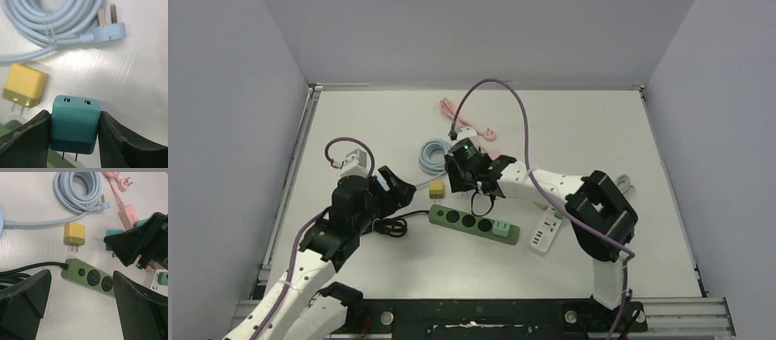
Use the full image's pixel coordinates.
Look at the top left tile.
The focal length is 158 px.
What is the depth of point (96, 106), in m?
0.129
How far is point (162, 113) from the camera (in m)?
0.197
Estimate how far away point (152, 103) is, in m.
0.196
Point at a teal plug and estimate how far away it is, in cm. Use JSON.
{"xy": [74, 130], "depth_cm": 12.8}
